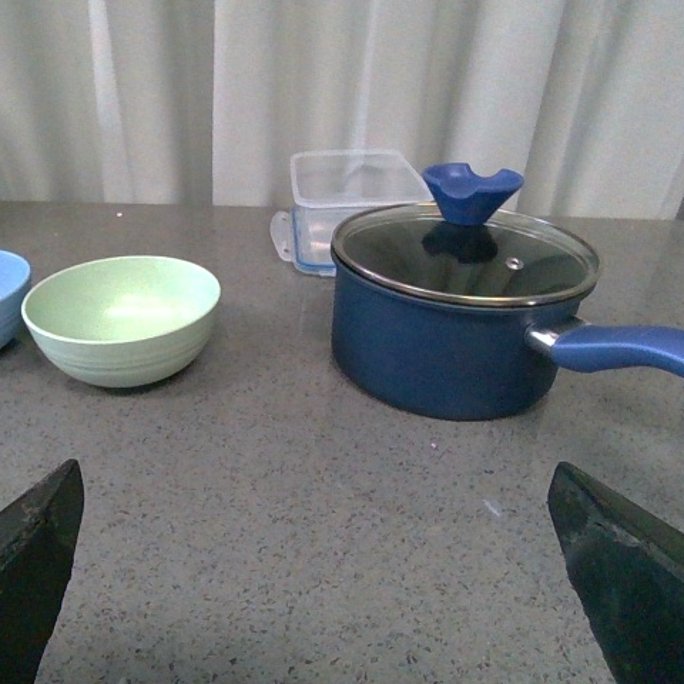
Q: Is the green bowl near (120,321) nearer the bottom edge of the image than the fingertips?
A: No.
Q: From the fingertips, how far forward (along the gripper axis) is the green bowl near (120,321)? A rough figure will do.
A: 32 cm.
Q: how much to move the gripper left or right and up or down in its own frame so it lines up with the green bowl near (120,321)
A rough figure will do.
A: Left 12 cm, then down 13 cm.
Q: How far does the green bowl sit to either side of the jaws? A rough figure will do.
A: Left 12 cm.
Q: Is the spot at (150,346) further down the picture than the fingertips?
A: No.
